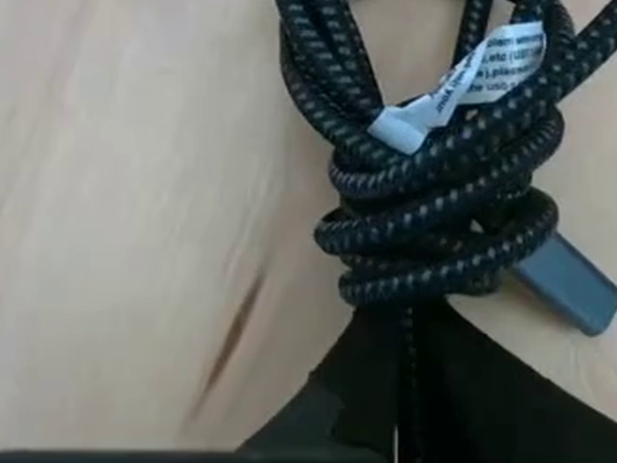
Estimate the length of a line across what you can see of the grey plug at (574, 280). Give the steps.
True span ≈ 1.4 cm
Edge pixels: (549, 307), (592, 262)
Span in the image = √((592 − 549)² + (307 − 262)²) = 62 px
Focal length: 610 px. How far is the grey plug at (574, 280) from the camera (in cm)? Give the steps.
Distance from the camera = focal length × true span ÷ span in the image = 610 × 1.4 ÷ 62 = 13.8 cm
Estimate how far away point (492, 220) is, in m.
0.105
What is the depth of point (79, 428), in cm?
12.6
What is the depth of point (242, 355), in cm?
13.2
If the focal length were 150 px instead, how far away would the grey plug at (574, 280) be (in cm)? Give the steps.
Distance from the camera = focal length × true span ÷ span in the image = 150 × 1.4 ÷ 62 = 3.4 cm
